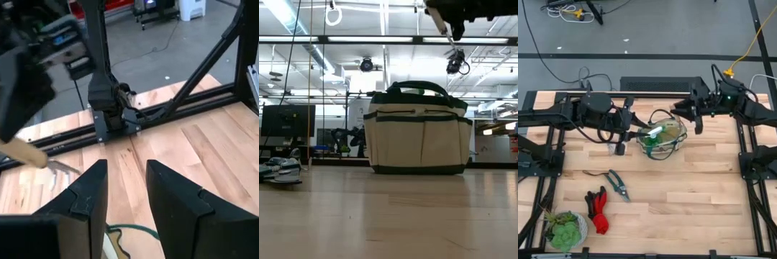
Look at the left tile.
- Along the tool's pointing axis, how far past the tip is the wooden-handled hand fork at 11,144 in centimeters?
= 7.8
- Are the gripper and the wooden-handled hand fork at 11,144 aligned to within 4 cm? True or false?
= false
